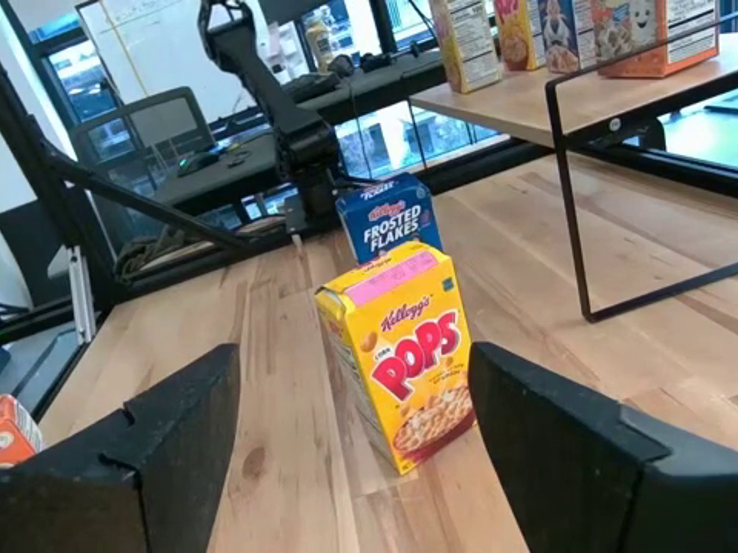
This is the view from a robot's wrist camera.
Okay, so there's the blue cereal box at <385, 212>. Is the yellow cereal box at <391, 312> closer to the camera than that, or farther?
closer
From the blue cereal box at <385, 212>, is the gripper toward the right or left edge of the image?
left
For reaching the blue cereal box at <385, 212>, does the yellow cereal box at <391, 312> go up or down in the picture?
up
